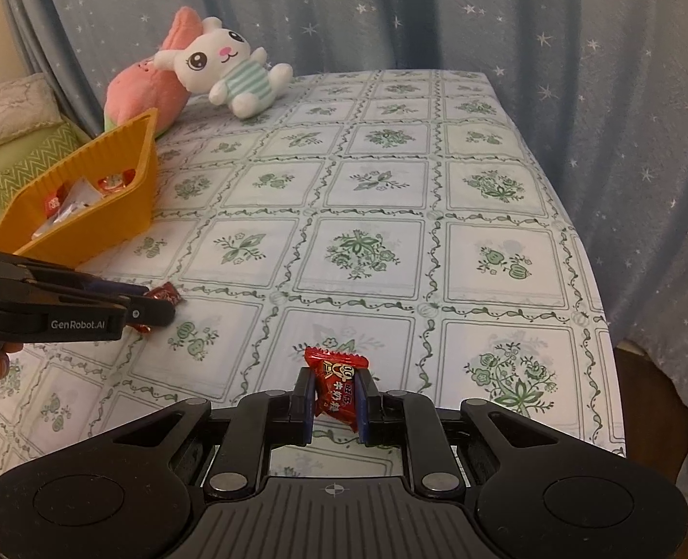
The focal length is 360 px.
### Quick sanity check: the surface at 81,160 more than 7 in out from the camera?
Yes

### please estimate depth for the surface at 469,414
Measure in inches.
Maybe 3.2 in.

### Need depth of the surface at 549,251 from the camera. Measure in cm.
It's 23.3 cm away.

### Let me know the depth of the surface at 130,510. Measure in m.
The depth is 0.042 m.

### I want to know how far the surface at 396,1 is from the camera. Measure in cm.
Depth: 49.7 cm.

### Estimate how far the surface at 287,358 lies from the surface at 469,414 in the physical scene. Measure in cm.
They're about 14.5 cm apart.

